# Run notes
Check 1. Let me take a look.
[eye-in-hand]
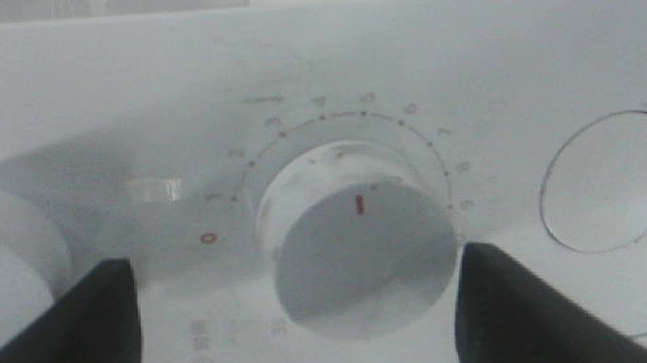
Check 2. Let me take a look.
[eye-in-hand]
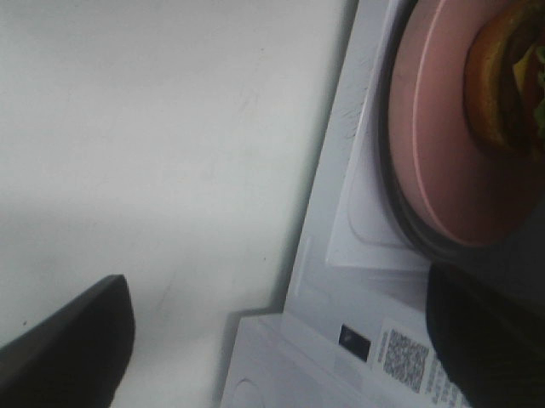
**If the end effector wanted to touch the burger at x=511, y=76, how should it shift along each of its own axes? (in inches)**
Go 5.6 inches to the right, 1.7 inches up and 6.0 inches forward.

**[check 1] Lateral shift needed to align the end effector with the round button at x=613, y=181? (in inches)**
Roughly 2.9 inches to the right.

